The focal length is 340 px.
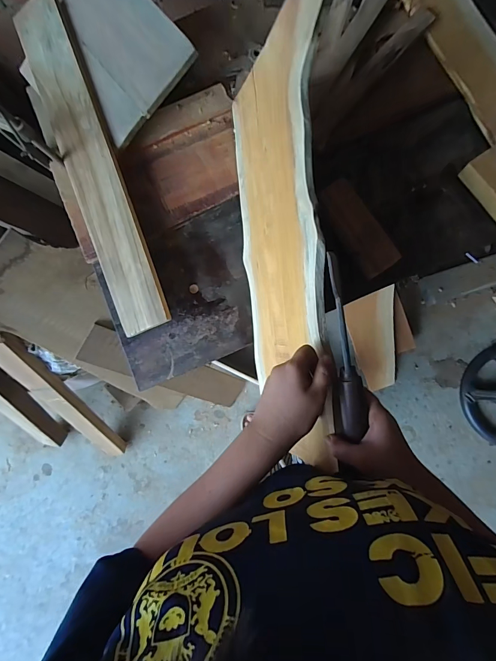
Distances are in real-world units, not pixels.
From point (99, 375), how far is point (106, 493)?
1.951 feet

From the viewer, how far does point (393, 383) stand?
134.6 cm

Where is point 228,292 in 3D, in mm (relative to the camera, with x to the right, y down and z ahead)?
(-37, -73, 653)

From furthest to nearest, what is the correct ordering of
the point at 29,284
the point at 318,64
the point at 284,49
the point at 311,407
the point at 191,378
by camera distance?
the point at 191,378 → the point at 29,284 → the point at 318,64 → the point at 284,49 → the point at 311,407

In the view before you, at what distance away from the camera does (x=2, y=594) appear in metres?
1.339

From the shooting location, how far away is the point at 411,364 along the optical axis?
1.364m

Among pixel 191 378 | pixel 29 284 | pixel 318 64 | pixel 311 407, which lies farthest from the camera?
pixel 191 378

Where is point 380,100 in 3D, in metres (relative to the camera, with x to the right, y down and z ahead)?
(0.245, -0.426, 0.640)

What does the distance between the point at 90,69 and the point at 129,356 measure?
542 millimetres

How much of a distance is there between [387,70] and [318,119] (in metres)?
0.145

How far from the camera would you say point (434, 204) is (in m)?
0.654

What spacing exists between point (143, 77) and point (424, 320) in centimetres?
124.0

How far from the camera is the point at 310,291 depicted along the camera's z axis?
44.5cm

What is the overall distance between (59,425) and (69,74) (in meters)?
1.163

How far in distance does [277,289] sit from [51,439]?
50.01 inches

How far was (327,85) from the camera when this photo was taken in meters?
0.644

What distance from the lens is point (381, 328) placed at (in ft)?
4.087

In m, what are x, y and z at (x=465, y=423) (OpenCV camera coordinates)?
(0.848, 0.364, 1.331)

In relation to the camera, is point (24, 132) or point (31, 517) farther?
point (31, 517)

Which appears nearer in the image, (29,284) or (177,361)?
(177,361)

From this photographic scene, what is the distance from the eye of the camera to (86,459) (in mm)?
1396

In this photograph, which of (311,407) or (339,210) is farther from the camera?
(339,210)

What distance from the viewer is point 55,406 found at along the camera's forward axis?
1.100 metres
